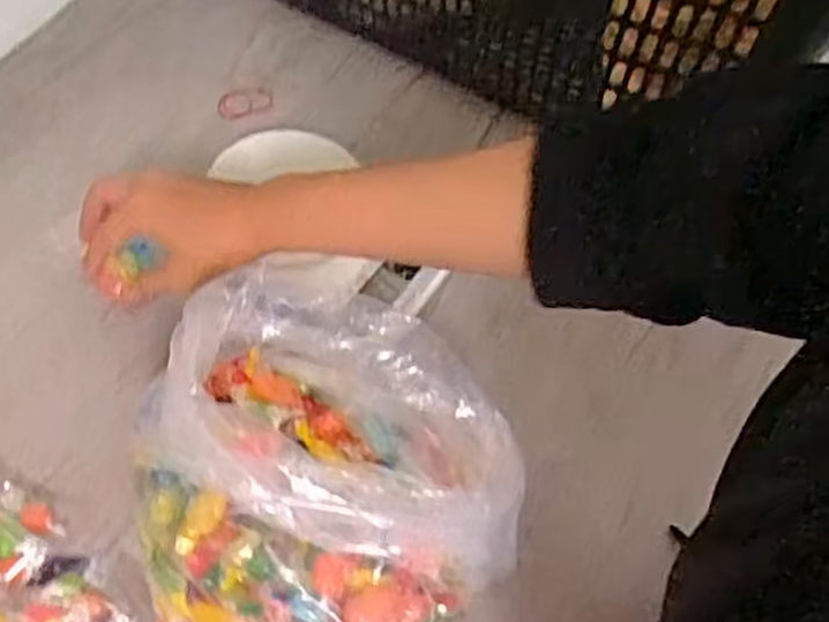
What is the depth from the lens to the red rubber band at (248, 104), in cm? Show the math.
Edge pixels: (216, 110), (273, 96)
True size across the view ≈ 4.7 cm
Apparent size = sqrt((273 - 216)^2 + (110 - 96)^2) = 59 px
Focal length ≈ 820 px
Depth = focal length * true size / apparent size = 820 * 4.7 / 59 = 65.3 cm
